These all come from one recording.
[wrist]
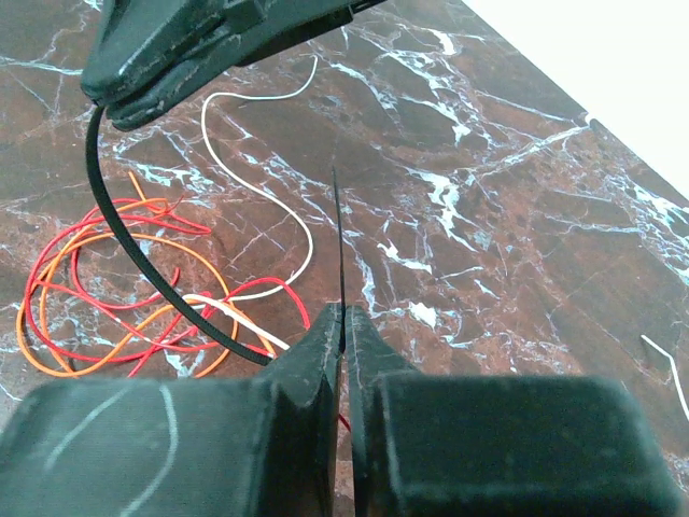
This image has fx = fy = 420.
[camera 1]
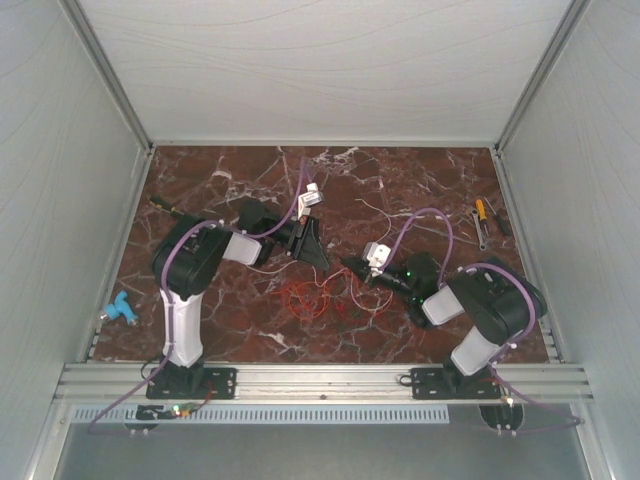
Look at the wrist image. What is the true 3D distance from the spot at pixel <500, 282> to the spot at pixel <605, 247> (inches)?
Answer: Approximately 5.1 inches.
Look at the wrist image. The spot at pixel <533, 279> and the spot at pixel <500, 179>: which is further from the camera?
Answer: The spot at pixel <500, 179>.
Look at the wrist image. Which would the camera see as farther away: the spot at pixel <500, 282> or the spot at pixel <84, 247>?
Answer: The spot at pixel <500, 282>.
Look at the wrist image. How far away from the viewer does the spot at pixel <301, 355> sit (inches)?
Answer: Approximately 3.8 inches.
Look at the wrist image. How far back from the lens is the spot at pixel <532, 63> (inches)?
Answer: Approximately 22.5 inches.
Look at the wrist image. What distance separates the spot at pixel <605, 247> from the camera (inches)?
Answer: Approximately 14.3 inches.
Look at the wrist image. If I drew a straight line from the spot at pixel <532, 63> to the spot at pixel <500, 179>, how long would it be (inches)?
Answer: Approximately 11.5 inches.
